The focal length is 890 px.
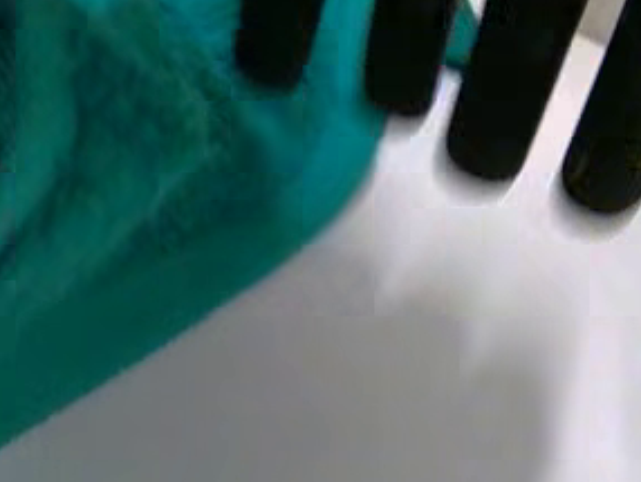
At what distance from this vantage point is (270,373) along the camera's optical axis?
0.159 meters

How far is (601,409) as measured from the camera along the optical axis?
0.619 ft

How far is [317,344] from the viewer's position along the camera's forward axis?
172 mm

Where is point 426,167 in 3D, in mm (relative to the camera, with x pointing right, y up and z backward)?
(31, 22, -264)

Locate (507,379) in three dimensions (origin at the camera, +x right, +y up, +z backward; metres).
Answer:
(0.039, -0.029, -0.186)

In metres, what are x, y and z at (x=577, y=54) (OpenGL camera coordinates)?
(0.144, 0.105, -0.506)

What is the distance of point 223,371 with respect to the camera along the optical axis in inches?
6.10

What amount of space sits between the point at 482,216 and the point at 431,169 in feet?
0.078

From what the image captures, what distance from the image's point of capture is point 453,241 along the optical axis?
0.231 metres

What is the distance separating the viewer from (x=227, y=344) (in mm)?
161

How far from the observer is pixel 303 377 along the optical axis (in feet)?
0.531

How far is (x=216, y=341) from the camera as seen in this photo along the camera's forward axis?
0.161 meters

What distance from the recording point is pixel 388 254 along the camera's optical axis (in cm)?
21.3
